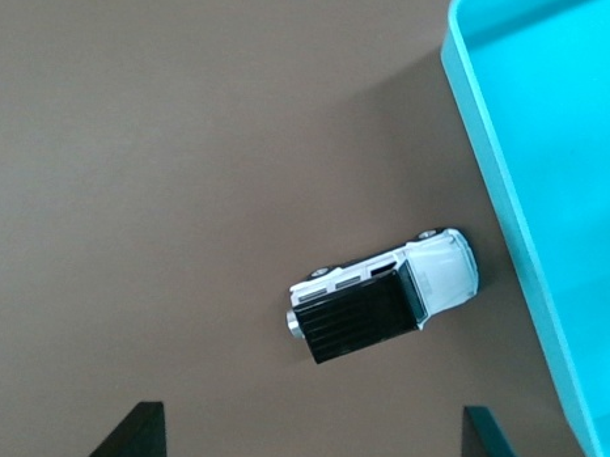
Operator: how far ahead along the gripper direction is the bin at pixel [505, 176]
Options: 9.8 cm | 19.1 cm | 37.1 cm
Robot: 9.8 cm
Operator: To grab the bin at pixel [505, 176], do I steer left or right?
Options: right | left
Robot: right
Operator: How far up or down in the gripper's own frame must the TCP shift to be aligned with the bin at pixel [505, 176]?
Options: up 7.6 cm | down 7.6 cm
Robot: up 7.6 cm
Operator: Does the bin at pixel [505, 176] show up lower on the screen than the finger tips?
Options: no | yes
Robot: no
